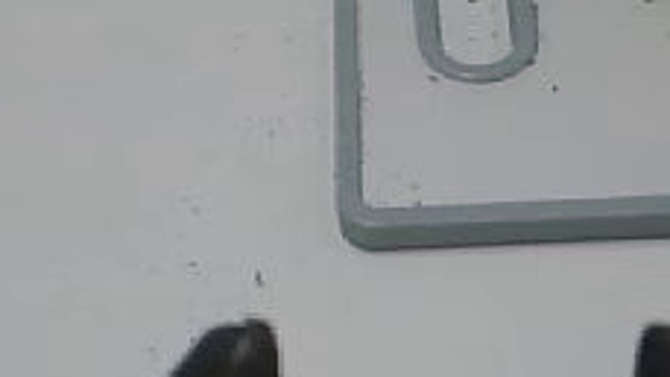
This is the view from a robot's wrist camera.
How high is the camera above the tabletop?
14.2in
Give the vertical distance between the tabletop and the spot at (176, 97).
0.0in
